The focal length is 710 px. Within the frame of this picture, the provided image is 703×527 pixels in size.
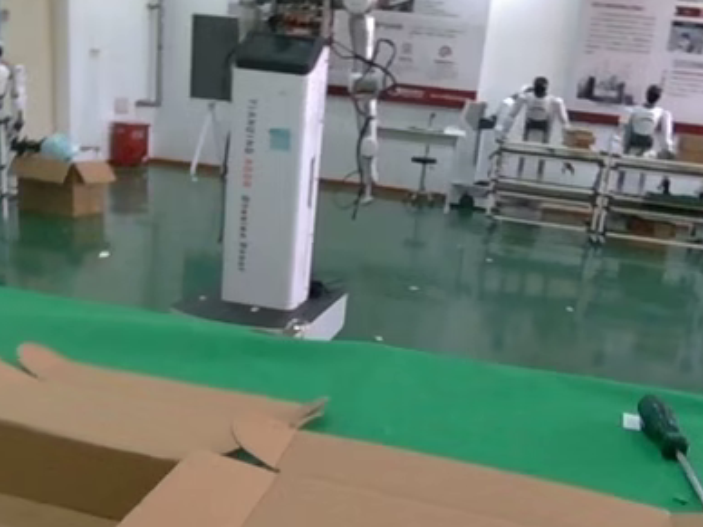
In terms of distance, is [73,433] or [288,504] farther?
[73,433]

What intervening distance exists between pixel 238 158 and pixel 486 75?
4.081 meters

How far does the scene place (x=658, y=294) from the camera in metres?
4.272

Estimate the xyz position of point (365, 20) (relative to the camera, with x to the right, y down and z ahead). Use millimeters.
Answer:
(54, -900, 2744)

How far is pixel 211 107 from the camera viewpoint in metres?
6.636

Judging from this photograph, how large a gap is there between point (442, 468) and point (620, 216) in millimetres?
5635

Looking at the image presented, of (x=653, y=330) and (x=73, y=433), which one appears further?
(x=653, y=330)

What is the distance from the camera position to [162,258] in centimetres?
409.1

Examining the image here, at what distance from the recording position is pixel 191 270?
12.783ft

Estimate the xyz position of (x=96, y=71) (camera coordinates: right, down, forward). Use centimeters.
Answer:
(-215.6, -161.7, 630.2)

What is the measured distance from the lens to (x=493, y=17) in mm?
6046

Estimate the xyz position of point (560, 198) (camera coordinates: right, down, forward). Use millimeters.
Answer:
(1668, -514, 5655)

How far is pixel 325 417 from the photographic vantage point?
0.625 meters

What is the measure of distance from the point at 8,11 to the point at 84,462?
6.023 meters

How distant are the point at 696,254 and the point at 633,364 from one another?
9.769ft

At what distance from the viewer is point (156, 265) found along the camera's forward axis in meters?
3.953

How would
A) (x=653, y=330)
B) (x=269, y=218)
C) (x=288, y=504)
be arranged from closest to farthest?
1. (x=288, y=504)
2. (x=269, y=218)
3. (x=653, y=330)

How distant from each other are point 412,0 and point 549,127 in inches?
62.93

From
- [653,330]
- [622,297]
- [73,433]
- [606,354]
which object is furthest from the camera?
[622,297]

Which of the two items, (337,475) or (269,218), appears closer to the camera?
(337,475)

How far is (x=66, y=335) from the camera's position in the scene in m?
0.763

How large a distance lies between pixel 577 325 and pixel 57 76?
185.07 inches

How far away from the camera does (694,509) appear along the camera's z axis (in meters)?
0.514
